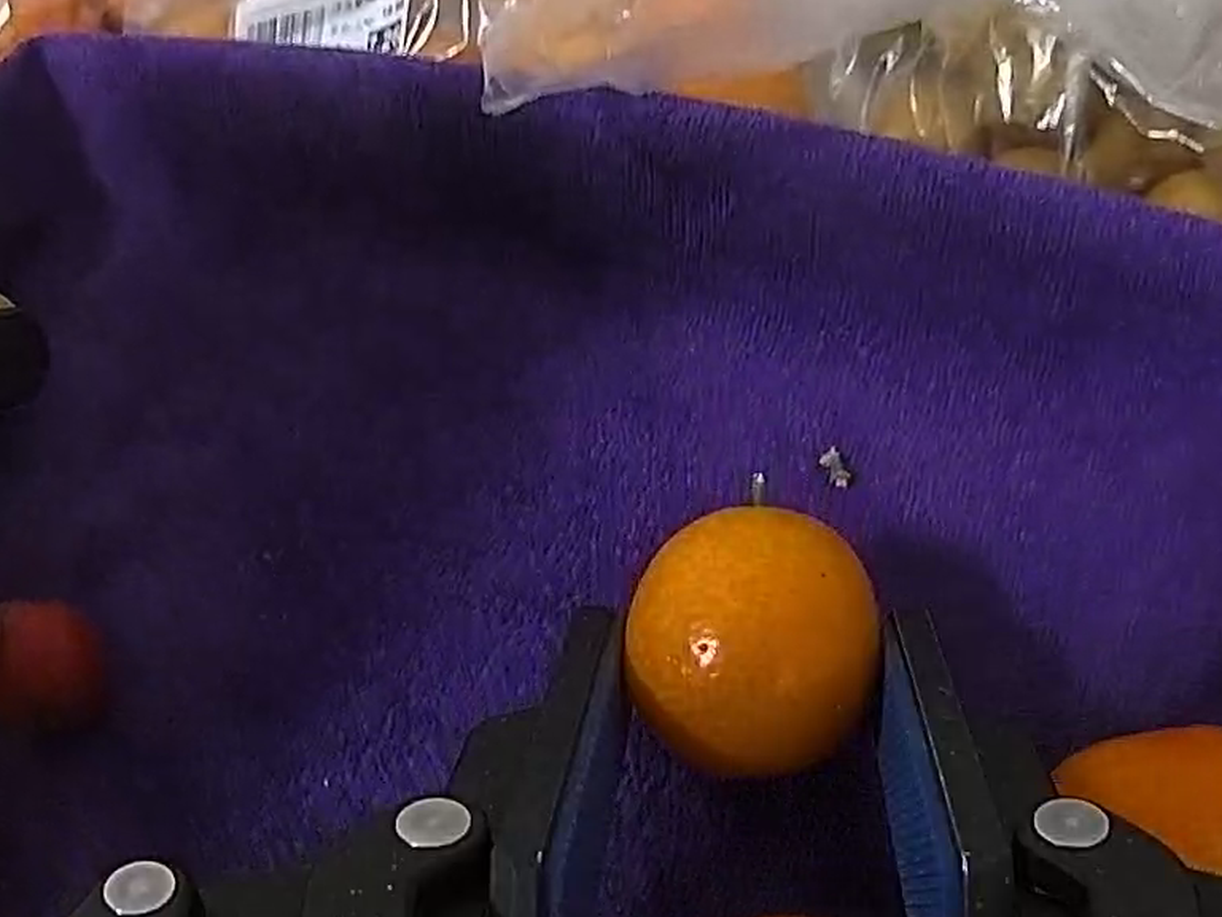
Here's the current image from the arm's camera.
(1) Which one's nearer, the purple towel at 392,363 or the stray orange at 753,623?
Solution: That's the stray orange.
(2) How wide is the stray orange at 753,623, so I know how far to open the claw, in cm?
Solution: roughly 2.9 centimetres
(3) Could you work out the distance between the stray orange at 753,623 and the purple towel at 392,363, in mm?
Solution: Estimated: 94 millimetres.
